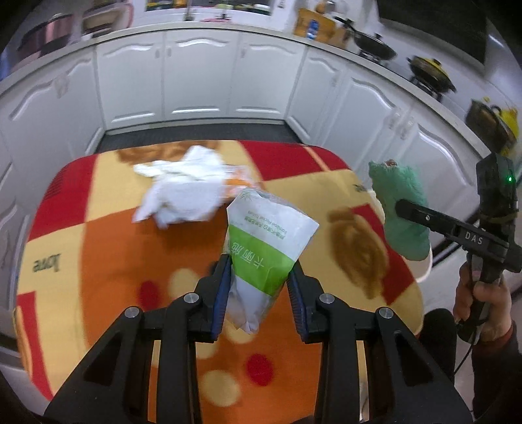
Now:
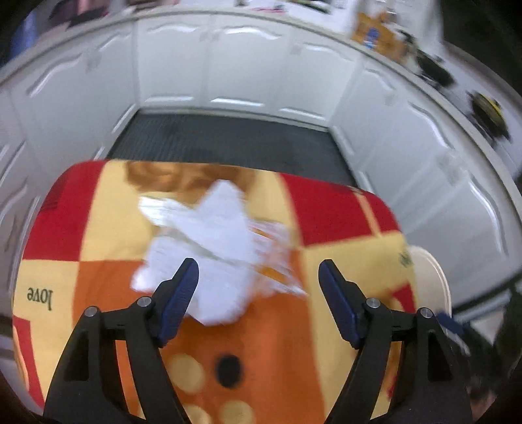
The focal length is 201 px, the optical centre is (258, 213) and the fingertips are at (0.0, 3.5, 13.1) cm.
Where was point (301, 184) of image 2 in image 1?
[255, 145]
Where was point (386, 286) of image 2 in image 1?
[346, 206]
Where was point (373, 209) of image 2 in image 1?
[321, 155]
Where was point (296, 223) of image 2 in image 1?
[255, 167]
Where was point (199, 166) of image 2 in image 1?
[175, 143]
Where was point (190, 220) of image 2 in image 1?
[175, 168]
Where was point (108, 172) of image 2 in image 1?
[103, 159]
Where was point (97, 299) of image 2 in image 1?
[103, 244]
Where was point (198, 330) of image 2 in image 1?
[191, 245]
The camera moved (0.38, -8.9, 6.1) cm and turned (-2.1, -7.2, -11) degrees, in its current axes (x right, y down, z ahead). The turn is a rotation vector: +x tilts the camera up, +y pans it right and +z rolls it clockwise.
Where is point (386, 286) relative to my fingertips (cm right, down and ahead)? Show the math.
Match in image 1: (346, 206)
Lens distortion: too large to triangulate
Estimated depth ≈ 21.3 cm
Right of the camera ≈ 16.9 cm
Down from the camera ≈ 9.6 cm
From the fingertips = (right, down, depth) − fingertips = (16.9, 9.6, 21.3) − (0.0, 3.5, 13.1) = (16.9, 6.1, 8.2) cm
Is that point where the fingertips would close? no
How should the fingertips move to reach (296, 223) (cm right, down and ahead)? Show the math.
Match in image 1: (255, 167)
Lens distortion: small
With the camera's turn undone = (255, 167) rotated by (2.1, 7.2, 11) degrees = (290, 161)
Parallax in y = 161 − 223 = -62 px
Pixels from centre = 161 − 213 = -52 px
Depth = (focal length × move down − pixels from centre × move ahead) / parallax = (201 × (-8.9) − (-52) × 6.1) / (-62) = (-1788.9 − (-317.2)) / (-62) = -1471.7 / (-62) = 23.7 cm
Right of the camera = (x − centre x) × depth / focal length = (296 − 258) × 23.7 / 201 = 4.5 cm
Down from the camera = (y − centre y) × depth / focal length = (223 − 213) × 23.7 / 201 = 1.2 cm
From the fingertips = (right, down, depth) − fingertips = (4.5, 1.2, 23.7) − (0.0, 3.5, 13.1) = (4.5, -2.3, 10.6) cm
Is that point where the fingertips would close? no
